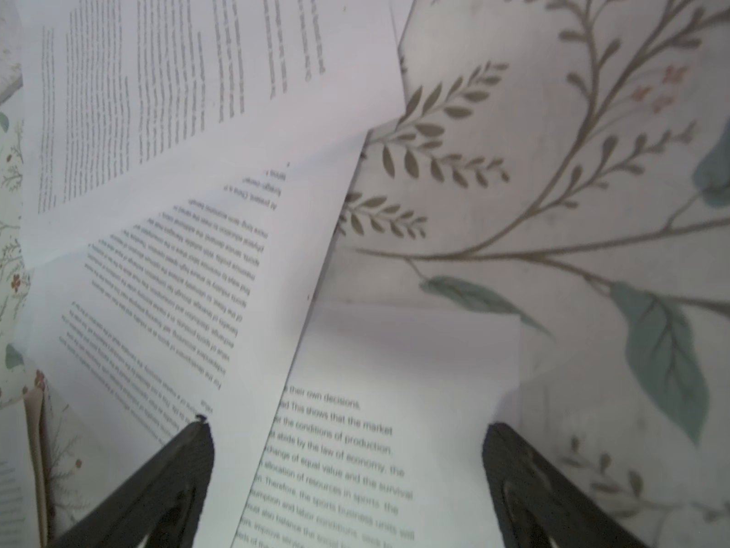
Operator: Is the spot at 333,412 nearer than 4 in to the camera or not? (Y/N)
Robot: N.
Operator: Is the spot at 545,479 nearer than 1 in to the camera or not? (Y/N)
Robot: N.
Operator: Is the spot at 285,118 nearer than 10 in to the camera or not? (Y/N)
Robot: Y.
